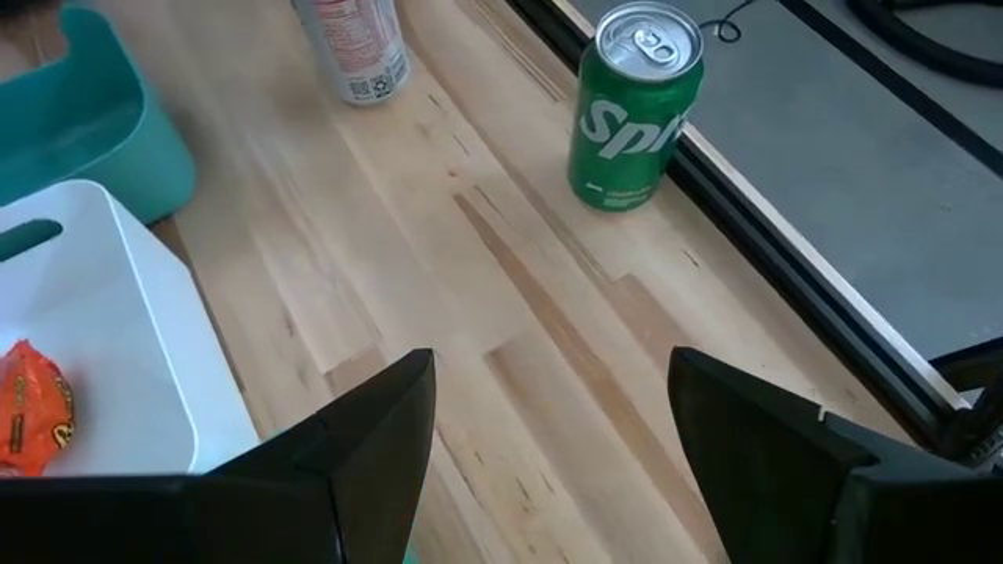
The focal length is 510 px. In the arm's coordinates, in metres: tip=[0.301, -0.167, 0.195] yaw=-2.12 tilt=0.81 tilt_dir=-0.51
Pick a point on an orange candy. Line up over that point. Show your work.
Orange candy: pixel (36, 397)
Where the gripper would land: (545, 468)
Error right in the picture ≈ -0.284 m
Error up in the picture ≈ 0.033 m
Picture right, in the arm's axes = (cos(yaw), sin(yaw)) = (cos(-2.12), sin(-2.12)) = (-0.522, -0.853)
Picture up, in the arm's axes = (-sin(yaw), cos(yaw)) = (0.853, -0.522)
Move = error right × picture right + error up × picture up = -0.284 × (-0.522, -0.853) + 0.033 × (0.853, -0.522) = (0.176, 0.225) m
Goal = tip + move = (0.301, -0.167) + (0.176, 0.225) = (0.477, 0.058) m
Length of the move = √(0.176² + 0.225²) = 0.286 m
Lined up before the move (within 0.02 m)? 0.286 ≥ 0.02, so no
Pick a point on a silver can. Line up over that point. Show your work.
Silver can: pixel (353, 25)
Where the gripper would land: (545, 468)
Error right in the picture ≈ -0.120 m
Error up in the picture ≈ 0.263 m
Picture right, in the arm's axes = (cos(yaw), sin(yaw)) = (cos(-2.12), sin(-2.12)) = (-0.522, -0.853)
Picture up, in the arm's axes = (-sin(yaw), cos(yaw)) = (0.853, -0.522)
Move = error right × picture right + error up × picture up = -0.120 × (-0.522, -0.853) + 0.263 × (0.853, -0.522) = (0.287, -0.035) m
Goal = tip + move = (0.301, -0.167) + (0.287, -0.035) = (0.588, -0.202) m
Length of the move = √(0.287² + (-0.035)²) = 0.289 m
Lined up before the move (within 0.02 m)? 0.289 ≥ 0.02, so no
